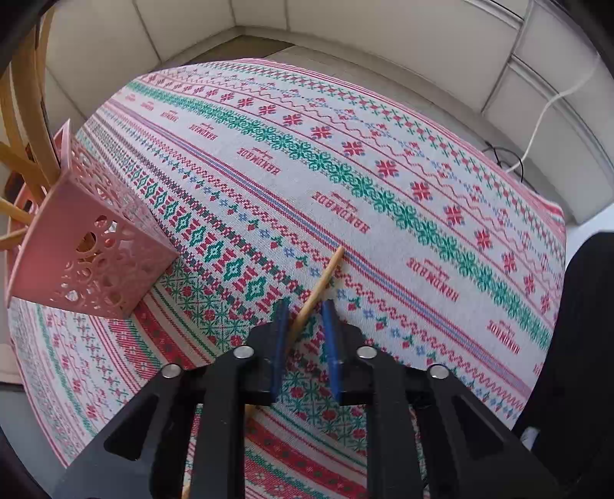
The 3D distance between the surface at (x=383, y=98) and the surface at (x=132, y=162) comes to 25.1 cm.
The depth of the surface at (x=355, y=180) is 15.0 cm.
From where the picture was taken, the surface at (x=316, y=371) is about 11.4 cm away.
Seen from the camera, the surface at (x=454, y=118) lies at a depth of 52.0 cm.
